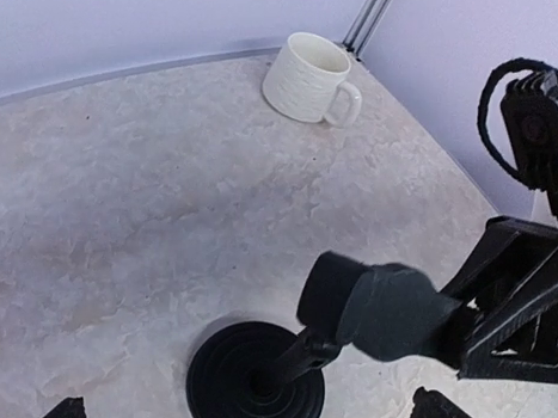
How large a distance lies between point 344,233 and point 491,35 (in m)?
0.436

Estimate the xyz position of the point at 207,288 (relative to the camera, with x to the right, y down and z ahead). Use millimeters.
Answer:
(-63, 71, 367)

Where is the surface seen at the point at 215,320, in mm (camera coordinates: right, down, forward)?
(-54, 96, 351)

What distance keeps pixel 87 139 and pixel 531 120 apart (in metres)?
0.402

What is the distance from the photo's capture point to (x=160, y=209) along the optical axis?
15.61 inches

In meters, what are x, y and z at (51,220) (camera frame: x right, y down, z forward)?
(-0.206, 0.010, 0.345)

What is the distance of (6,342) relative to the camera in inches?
10.61

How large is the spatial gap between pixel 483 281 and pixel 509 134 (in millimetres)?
70

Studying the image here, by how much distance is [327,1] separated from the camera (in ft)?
2.160

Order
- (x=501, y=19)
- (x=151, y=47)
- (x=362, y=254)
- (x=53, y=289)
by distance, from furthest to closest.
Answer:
(x=501, y=19) → (x=151, y=47) → (x=362, y=254) → (x=53, y=289)

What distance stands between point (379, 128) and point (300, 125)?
0.460 ft

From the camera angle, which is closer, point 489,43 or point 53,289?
point 53,289

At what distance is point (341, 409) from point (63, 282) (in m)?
0.263

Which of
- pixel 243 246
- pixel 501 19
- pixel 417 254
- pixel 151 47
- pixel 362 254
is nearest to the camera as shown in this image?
pixel 243 246

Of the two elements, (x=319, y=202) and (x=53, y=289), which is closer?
(x=53, y=289)

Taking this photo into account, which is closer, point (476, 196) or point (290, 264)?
point (290, 264)

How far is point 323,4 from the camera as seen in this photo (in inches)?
25.88

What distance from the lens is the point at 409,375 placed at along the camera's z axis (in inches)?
15.13

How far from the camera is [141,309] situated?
0.331m

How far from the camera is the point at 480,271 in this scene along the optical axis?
17.6 centimetres

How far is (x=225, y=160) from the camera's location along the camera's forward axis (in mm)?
464

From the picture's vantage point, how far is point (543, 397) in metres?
0.429

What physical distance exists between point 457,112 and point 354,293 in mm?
668
